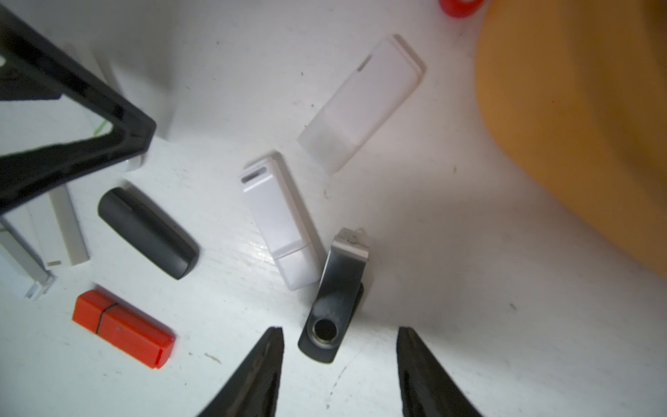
Report the distance the metal swivel flash drive lies ahead of the fingertips along the gripper's heading.
Answer:
1.3 cm
How much higher or lower than the tool line is the metal swivel flash drive, as seen by the wrist camera?
Answer:
up 1.1 cm
